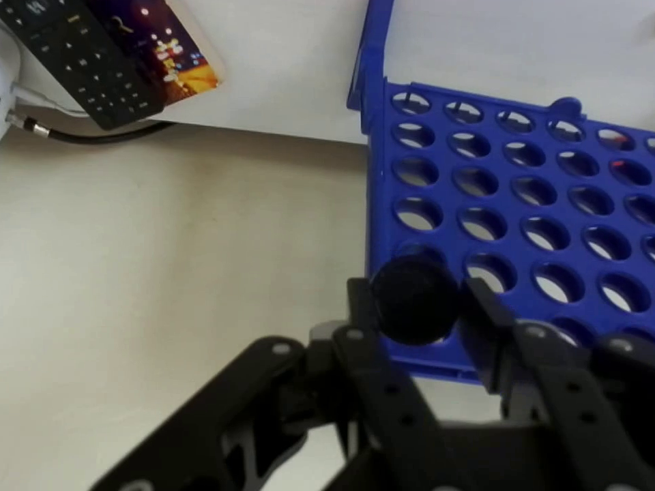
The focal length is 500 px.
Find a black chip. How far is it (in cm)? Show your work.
Position in the image: (415, 300)
Opposite edges: (408, 255), (429, 343)
Apparent size = √((429 − 408)² + (343 − 255)²) = 90 px
Physical size ≈ 2.9 cm
Distance from the camera = focal length × physical size ÷ apparent size = 500 × 2.9 ÷ 90 = 16.1 cm
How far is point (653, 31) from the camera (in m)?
0.332
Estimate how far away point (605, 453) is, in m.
0.078
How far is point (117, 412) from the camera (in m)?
0.322
